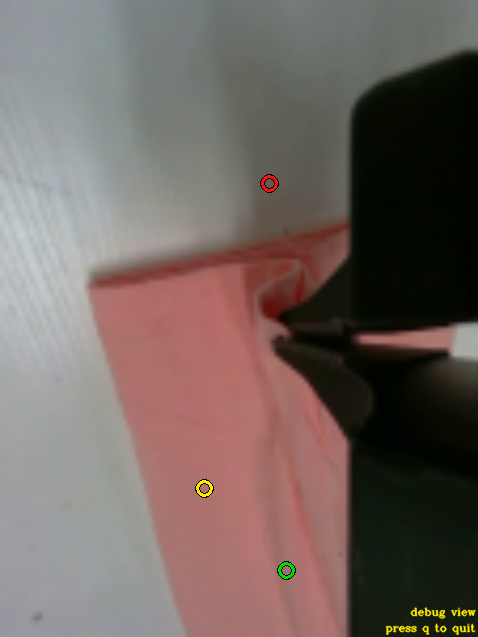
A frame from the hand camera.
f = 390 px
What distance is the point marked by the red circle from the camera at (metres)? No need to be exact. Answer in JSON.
{"estimate_m": 0.18}
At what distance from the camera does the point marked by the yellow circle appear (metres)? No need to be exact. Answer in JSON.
{"estimate_m": 0.23}
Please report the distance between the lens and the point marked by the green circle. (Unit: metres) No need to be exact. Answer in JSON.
{"estimate_m": 0.28}
